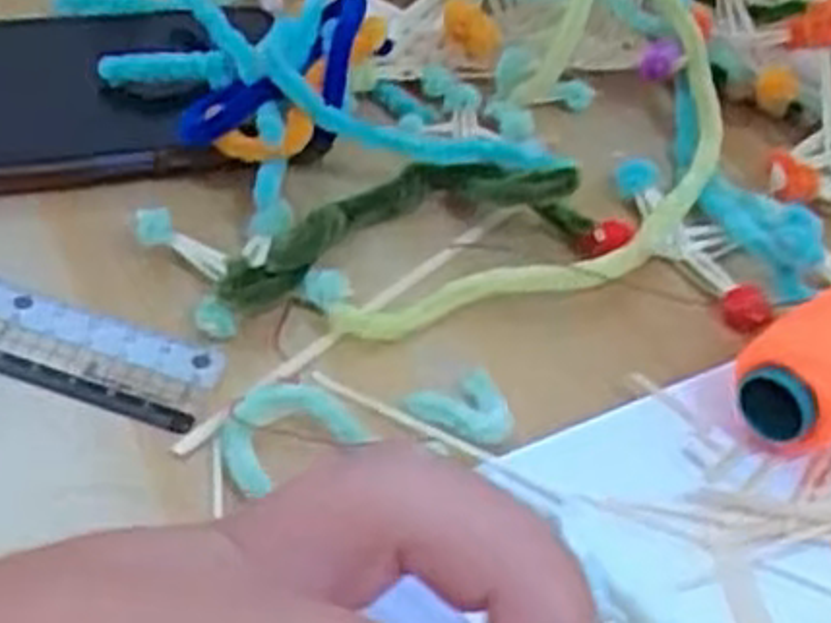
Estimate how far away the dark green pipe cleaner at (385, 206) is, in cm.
37.6
